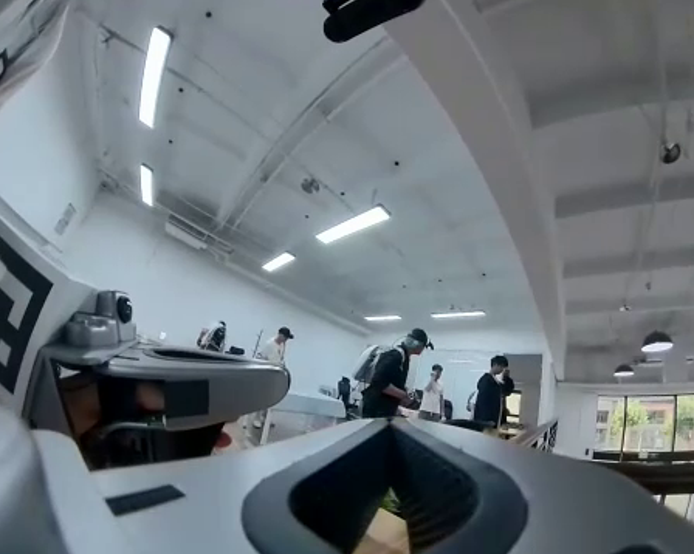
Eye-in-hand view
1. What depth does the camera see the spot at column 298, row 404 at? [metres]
The distance from the camera to the spot at column 298, row 404 is 3.236 m.
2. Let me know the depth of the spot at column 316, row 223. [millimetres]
The distance from the camera to the spot at column 316, row 223 is 4767 mm.
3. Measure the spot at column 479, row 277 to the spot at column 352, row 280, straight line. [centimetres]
In the real scene, the spot at column 479, row 277 and the spot at column 352, row 280 are separated by 349.2 cm, point to point.
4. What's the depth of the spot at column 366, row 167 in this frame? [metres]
Seen from the camera, the spot at column 366, row 167 lies at a depth of 3.200 m.
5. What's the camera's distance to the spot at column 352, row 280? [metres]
The spot at column 352, row 280 sits 6.799 m from the camera.
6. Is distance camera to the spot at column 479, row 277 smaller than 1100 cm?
yes
